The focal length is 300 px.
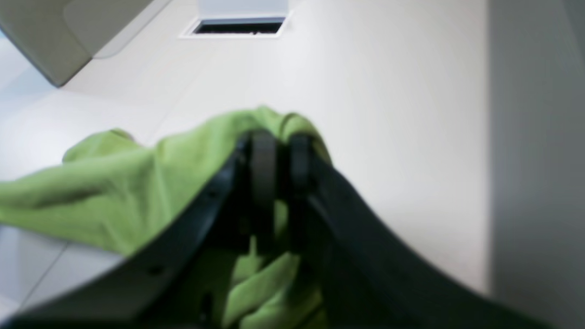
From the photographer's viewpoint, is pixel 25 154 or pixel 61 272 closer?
pixel 61 272

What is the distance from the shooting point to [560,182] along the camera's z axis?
0.958ft

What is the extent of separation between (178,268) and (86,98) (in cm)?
61.3

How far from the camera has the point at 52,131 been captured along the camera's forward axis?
1.608 feet

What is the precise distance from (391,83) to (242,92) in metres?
0.216

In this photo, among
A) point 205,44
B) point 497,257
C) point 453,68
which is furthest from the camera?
point 205,44

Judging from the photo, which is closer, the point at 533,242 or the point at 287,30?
the point at 533,242

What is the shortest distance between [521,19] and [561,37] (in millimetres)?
58

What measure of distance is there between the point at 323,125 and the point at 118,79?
1.382 feet

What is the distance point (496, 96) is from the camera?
14.32 inches

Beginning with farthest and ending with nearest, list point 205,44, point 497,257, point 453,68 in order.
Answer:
point 205,44 → point 453,68 → point 497,257

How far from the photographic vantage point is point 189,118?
0.444 meters

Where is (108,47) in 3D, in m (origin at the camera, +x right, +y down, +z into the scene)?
(-0.403, -0.256, 0.627)

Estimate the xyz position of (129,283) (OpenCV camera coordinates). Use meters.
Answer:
(-0.030, 0.022, 0.053)

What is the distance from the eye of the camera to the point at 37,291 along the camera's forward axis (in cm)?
31.9

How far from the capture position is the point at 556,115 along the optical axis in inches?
13.17

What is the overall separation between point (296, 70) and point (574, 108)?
0.335 m

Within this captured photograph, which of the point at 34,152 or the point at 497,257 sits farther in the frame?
the point at 34,152

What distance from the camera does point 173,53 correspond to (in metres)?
0.563

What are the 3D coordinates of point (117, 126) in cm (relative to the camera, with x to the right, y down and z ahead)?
(-28.5, -6.1, 46.7)

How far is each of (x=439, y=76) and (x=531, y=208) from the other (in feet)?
0.645

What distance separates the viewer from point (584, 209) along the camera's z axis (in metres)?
0.275

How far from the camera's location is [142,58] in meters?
0.575
